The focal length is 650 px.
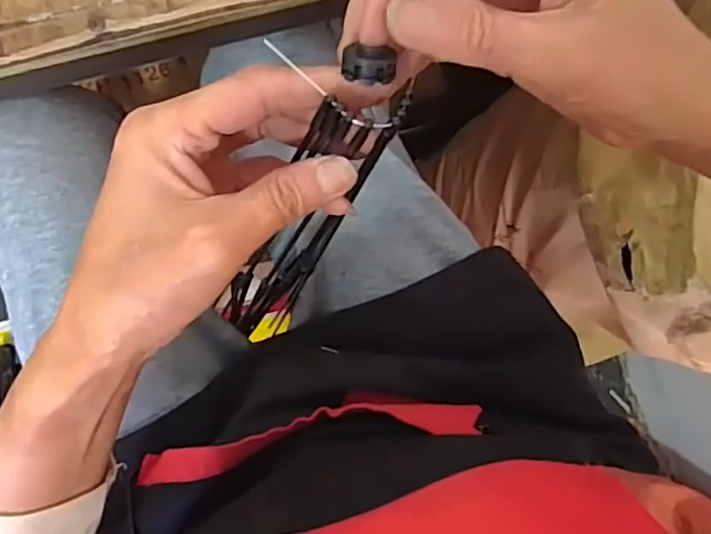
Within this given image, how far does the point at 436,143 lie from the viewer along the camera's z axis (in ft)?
3.57

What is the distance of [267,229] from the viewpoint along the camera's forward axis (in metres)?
0.24

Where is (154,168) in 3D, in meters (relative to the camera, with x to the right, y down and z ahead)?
(-0.070, -0.035, 0.224)

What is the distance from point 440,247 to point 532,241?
0.34 m

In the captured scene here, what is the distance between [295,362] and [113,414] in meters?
0.23

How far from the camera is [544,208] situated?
2.342 feet

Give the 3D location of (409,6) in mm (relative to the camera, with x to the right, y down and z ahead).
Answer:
(17, -85, 209)

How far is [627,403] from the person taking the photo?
116.3 cm

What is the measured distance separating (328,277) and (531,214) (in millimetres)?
349

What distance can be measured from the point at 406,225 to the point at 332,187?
25.0cm

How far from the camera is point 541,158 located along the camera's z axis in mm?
697

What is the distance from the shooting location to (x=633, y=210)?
56.8 cm

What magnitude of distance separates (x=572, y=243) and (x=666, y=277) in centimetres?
19.3

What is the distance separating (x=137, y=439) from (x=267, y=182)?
28.2 cm

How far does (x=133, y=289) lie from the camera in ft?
0.73

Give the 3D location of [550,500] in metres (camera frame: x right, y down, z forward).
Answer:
(0.077, 0.092, 0.264)

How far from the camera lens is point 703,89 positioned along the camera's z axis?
0.697 ft

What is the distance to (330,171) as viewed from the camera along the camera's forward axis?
24.1cm
